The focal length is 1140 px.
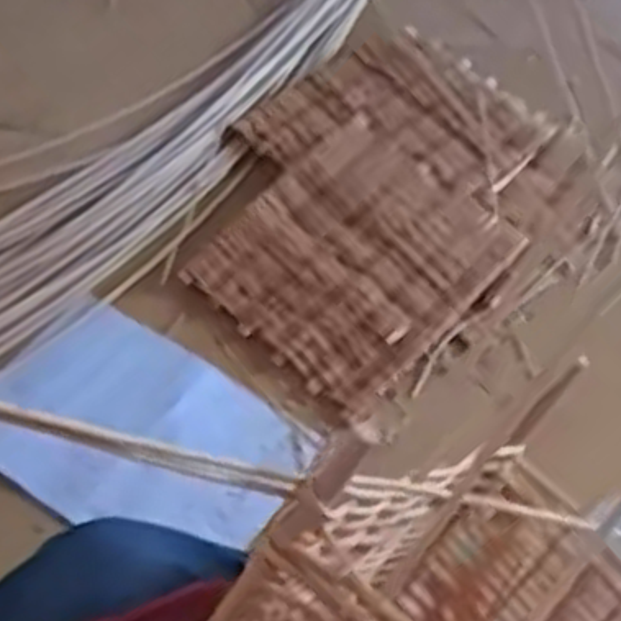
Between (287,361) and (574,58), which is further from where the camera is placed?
(574,58)

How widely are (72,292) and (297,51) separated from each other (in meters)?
0.45

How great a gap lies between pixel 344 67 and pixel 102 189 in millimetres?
352

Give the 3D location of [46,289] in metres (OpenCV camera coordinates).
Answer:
(-0.281, -0.023, 1.207)

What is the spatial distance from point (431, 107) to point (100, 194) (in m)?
0.41

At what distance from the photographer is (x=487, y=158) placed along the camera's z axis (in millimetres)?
1348

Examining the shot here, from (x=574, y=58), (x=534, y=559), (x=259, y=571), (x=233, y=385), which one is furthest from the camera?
(x=574, y=58)

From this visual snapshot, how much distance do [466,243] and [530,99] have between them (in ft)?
0.86

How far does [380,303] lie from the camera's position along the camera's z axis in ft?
4.01

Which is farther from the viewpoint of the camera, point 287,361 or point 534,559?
point 287,361

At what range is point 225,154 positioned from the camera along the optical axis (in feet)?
4.37

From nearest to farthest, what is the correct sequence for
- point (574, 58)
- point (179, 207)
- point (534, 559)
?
1. point (534, 559)
2. point (179, 207)
3. point (574, 58)

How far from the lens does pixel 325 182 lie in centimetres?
128.0

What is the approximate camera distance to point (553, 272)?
51.07 inches

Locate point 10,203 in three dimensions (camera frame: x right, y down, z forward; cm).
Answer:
(-33.1, -11.8, 125.1)

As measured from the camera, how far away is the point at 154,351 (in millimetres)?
1160

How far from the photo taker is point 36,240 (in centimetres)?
123.1

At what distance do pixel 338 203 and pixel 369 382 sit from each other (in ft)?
0.70

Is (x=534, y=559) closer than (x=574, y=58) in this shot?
Yes

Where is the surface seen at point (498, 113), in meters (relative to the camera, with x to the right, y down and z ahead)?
(0.229, -0.239, 1.402)

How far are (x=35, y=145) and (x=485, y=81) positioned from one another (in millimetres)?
557

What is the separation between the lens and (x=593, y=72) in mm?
1478

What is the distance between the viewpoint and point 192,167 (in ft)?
4.28
